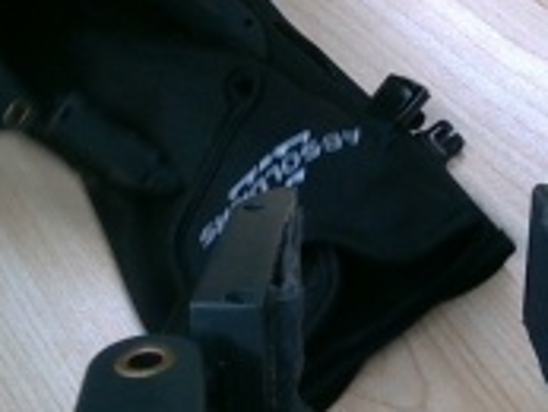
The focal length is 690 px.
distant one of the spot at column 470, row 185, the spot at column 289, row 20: The spot at column 289, row 20.
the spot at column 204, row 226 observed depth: 185mm.
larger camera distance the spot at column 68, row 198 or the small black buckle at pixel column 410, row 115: The spot at column 68, row 198.
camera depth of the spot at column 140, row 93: 202mm.
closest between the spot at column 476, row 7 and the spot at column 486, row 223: The spot at column 486, row 223.
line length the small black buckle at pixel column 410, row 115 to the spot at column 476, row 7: 48mm.
